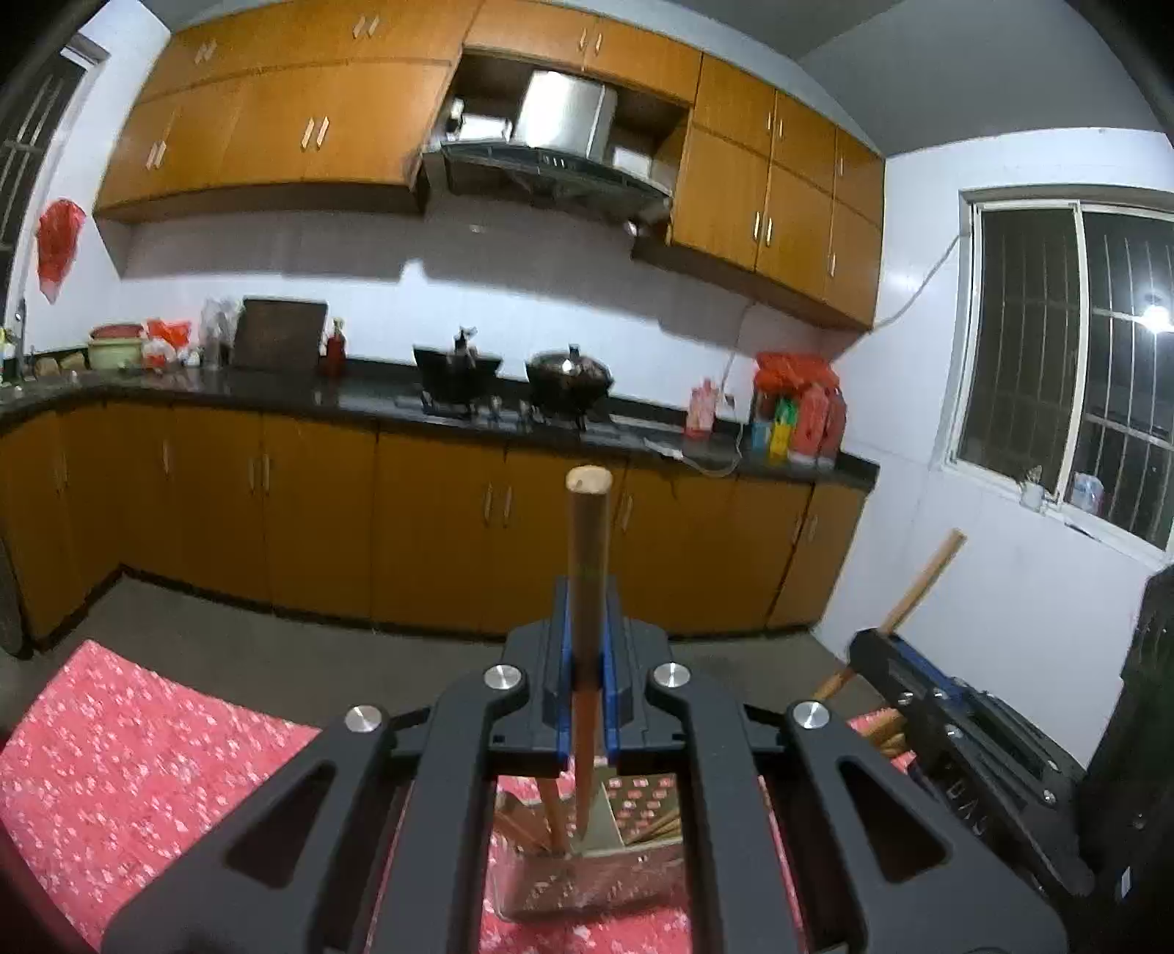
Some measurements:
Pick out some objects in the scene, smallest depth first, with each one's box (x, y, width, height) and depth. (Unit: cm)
wooden cabinet: [173, 407, 96, 195], 107.6 cm
stainless steel range hood: [440, 70, 231, 152], 115.4 cm
wooden cabinet: [260, 415, 116, 204], 115.8 cm
wooden cabinet: [372, 434, 133, 197], 127.4 cm
wooden cabinet: [770, 91, 66, 103], 138.4 cm
wooden cabinet: [672, 126, 97, 144], 141.1 cm
wooden cabinet: [834, 130, 50, 96], 148.2 cm
wooden cabinet: [756, 163, 77, 136], 152.7 cm
wooden cabinet: [825, 201, 57, 127], 160.3 cm
wooden cabinet: [768, 484, 97, 143], 169.3 cm
red plastic bag: [754, 352, 85, 45], 189.7 cm

